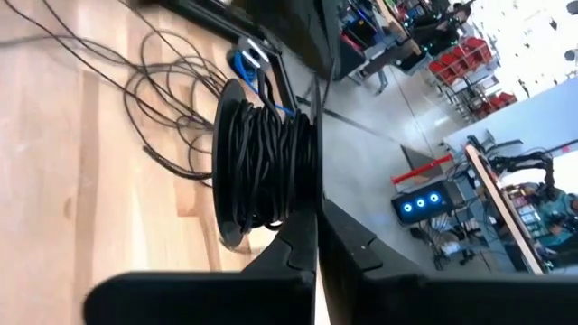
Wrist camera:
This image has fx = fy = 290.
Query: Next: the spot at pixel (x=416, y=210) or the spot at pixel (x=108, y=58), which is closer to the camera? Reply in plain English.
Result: The spot at pixel (x=108, y=58), by the look of it.
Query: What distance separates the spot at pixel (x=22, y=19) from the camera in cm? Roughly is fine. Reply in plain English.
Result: I'd estimate 28 cm.
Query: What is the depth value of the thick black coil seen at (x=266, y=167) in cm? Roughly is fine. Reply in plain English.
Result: Roughly 11 cm.
